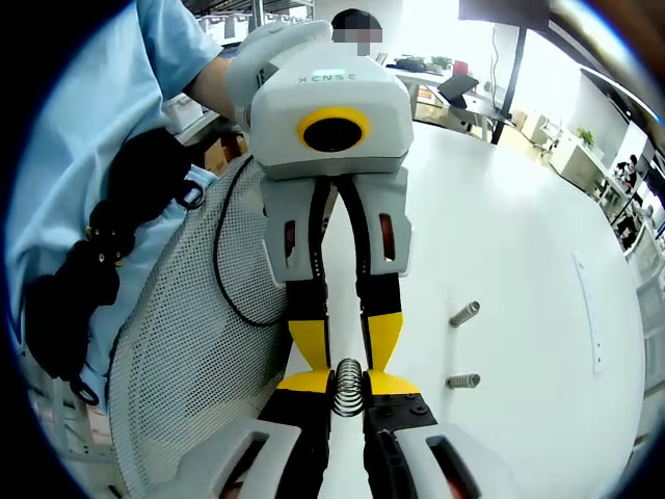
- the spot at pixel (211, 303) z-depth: 200 mm
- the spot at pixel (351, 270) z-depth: 299 mm
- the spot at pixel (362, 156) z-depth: 90 mm
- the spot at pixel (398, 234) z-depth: 117 mm
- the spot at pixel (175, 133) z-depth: 795 mm
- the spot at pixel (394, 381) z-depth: 94 mm
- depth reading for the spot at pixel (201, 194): 184 mm
